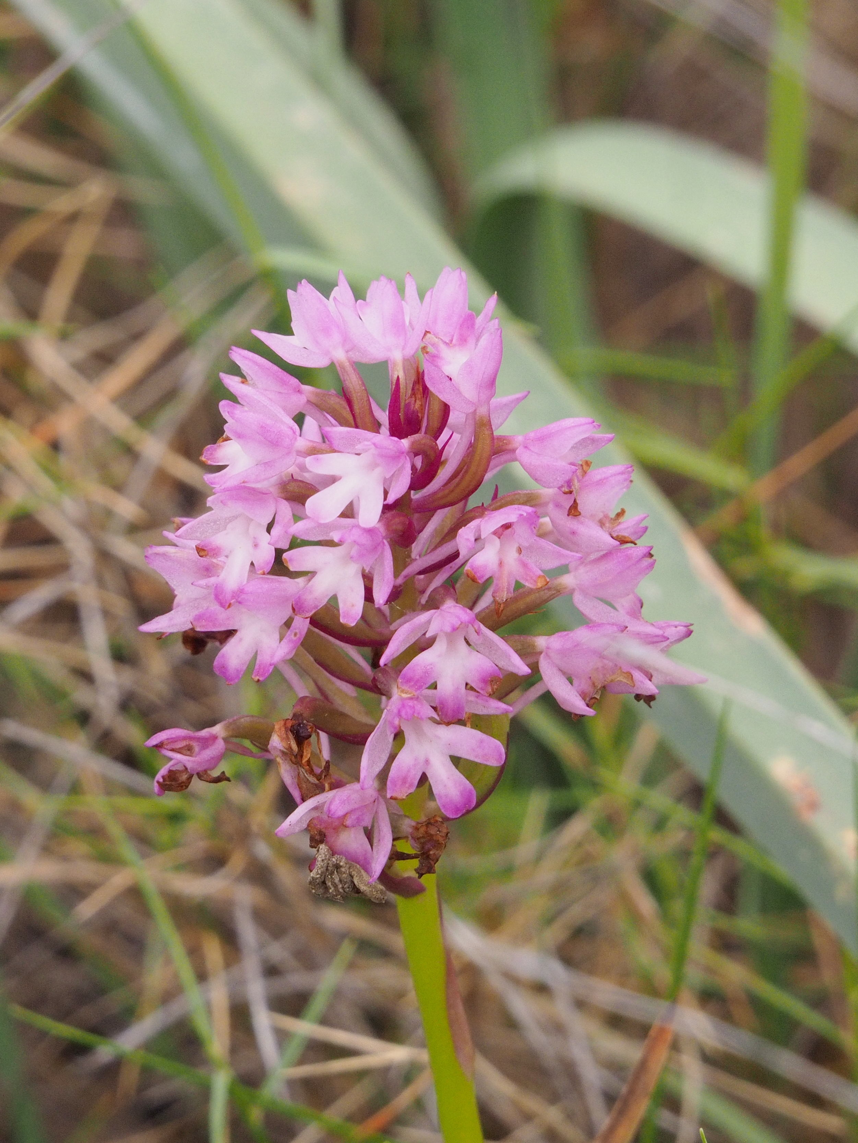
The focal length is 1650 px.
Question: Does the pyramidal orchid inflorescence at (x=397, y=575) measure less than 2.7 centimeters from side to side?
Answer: No

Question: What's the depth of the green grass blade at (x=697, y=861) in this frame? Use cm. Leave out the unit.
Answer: 16.2

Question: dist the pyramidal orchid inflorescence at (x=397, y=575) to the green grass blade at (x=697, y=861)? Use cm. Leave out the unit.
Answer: 4.6

